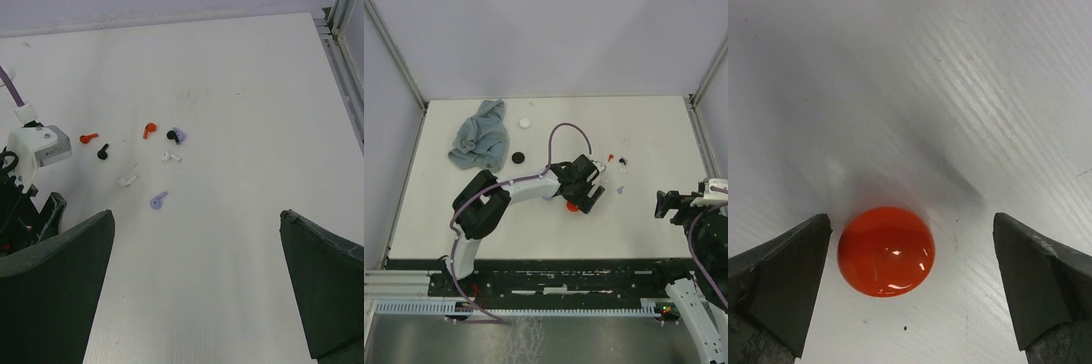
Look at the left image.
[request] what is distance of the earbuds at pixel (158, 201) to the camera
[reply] about 44.3cm
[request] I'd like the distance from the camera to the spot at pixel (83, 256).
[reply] about 11.3cm
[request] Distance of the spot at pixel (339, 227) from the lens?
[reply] about 39.2cm
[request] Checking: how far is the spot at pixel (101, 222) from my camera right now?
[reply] about 13.4cm
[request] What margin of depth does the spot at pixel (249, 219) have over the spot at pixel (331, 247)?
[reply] about 32.3cm
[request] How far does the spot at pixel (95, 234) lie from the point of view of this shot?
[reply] about 12.5cm
